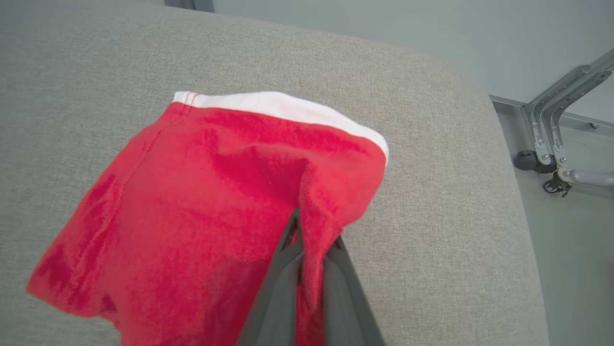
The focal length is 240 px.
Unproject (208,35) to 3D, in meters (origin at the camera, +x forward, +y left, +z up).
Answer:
(0.243, 0.102, 0.142)

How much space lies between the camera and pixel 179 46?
0.739ft

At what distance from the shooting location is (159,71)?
0.205 m

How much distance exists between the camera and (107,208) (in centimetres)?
13.6

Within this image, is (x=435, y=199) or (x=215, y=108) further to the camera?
(x=435, y=199)

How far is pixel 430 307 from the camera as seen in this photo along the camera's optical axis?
17.2cm

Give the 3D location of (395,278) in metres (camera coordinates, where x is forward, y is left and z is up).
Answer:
(0.175, -0.066, -0.078)

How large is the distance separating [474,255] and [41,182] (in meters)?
0.319

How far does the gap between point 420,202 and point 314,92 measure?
142mm

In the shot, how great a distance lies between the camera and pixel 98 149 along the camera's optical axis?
0.533ft

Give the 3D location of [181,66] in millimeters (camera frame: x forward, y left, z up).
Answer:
(214, 114, 97)

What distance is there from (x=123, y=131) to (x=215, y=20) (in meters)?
0.165

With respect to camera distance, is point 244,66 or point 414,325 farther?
point 244,66

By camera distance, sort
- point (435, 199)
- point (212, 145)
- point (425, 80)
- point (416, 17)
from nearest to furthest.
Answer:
point (212, 145)
point (435, 199)
point (425, 80)
point (416, 17)

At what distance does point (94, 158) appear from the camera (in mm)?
159

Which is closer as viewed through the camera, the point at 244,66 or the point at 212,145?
the point at 212,145

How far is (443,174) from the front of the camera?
221 millimetres

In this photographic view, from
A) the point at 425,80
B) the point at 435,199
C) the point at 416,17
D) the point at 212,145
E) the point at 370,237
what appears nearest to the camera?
the point at 212,145

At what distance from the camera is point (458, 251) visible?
0.194m

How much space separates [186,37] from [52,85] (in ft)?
0.392

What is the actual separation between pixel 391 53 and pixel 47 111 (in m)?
0.342

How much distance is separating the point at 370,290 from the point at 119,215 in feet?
0.546

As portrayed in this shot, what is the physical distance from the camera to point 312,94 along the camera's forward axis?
0.235 meters
